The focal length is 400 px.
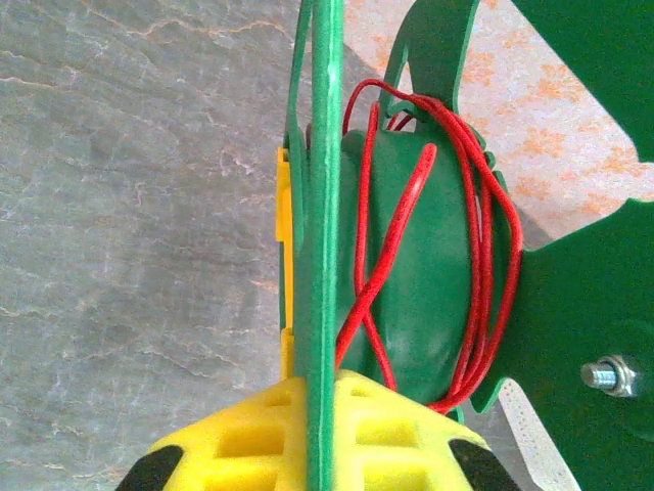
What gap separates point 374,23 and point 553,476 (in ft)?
1.981

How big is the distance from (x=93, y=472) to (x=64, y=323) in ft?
0.406

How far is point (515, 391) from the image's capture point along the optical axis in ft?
1.842

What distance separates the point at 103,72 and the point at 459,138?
0.355 metres

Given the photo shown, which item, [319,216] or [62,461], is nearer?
[319,216]

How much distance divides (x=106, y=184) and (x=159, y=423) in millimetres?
217

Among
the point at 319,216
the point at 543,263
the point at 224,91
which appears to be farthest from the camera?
the point at 224,91

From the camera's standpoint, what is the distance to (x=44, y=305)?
1.060ft

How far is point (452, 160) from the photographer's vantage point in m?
0.139

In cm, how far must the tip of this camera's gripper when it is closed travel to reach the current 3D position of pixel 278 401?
1.9

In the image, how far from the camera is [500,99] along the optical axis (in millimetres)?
481

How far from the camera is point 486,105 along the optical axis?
496 millimetres

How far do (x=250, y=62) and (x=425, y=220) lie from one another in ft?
1.242

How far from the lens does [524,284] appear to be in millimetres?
120

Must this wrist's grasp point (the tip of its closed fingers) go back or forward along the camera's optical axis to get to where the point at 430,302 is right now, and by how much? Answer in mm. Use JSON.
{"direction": "forward", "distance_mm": 29}

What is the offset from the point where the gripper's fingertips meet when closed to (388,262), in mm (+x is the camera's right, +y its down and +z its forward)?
(17, -30, 16)

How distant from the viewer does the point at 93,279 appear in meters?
0.342

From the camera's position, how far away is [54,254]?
330mm

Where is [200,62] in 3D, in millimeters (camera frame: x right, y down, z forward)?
(-124, -187, 408)

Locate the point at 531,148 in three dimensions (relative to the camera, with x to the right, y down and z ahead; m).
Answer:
(0.276, -0.128, 0.525)

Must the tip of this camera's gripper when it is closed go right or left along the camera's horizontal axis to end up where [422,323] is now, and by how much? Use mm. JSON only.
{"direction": "right", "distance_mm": 29}

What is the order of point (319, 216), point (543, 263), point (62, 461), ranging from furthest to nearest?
point (62, 461) → point (543, 263) → point (319, 216)

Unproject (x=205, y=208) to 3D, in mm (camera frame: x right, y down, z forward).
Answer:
(-114, -38, 394)

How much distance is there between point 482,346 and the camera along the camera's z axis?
0.126 meters

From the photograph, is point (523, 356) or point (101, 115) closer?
point (523, 356)
